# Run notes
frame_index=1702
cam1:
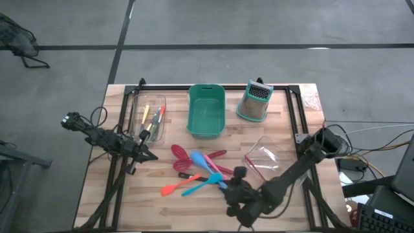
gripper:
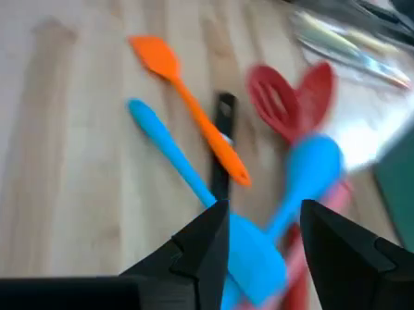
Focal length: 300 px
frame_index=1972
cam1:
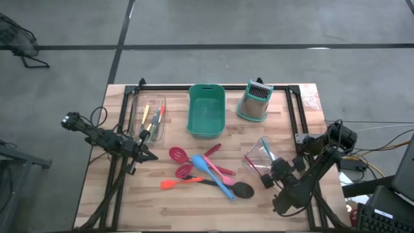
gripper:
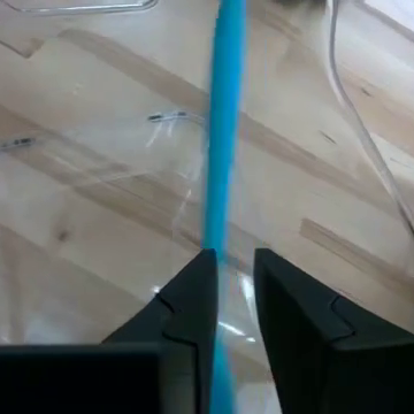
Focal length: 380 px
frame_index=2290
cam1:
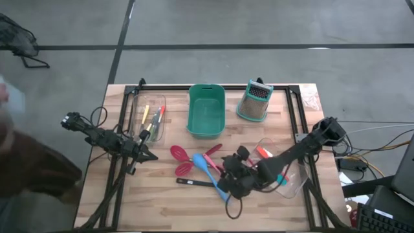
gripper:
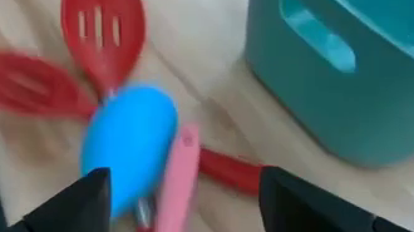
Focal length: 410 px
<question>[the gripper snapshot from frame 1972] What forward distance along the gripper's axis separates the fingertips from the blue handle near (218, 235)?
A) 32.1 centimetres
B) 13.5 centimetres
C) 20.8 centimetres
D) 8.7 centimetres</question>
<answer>D) 8.7 centimetres</answer>
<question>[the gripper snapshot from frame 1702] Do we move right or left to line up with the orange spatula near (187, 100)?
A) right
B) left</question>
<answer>B) left</answer>
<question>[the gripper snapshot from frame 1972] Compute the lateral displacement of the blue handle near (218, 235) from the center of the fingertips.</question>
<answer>0.5 centimetres to the left</answer>
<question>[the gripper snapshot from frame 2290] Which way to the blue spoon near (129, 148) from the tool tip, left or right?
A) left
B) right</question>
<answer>A) left</answer>
